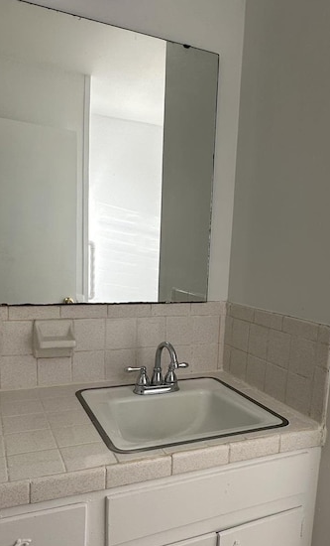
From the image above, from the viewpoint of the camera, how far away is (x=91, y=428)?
1.01m

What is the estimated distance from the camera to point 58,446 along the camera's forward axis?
0.88 meters

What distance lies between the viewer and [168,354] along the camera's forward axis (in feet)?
4.77

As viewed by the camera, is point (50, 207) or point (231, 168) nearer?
point (50, 207)

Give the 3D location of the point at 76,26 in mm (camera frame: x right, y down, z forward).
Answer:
(-297, -776, 1326)

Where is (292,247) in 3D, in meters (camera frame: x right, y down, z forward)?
(0.39, -0.07, 1.34)

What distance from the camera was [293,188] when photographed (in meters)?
1.35

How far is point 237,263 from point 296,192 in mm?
366

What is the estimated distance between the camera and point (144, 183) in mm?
1500

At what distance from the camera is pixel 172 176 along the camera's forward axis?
1562 millimetres

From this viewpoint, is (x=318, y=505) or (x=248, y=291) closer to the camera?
(x=318, y=505)

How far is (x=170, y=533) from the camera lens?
0.92 meters

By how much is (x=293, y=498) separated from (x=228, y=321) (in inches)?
26.8

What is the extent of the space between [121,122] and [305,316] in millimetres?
904

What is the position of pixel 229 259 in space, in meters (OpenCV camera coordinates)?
(0.24, -0.04, 1.65)

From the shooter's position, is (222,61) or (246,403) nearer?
(246,403)

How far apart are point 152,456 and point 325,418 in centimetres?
56

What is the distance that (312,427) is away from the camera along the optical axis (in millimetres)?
1147

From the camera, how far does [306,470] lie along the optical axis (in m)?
1.15

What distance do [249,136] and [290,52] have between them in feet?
0.90

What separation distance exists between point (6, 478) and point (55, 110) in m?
1.12
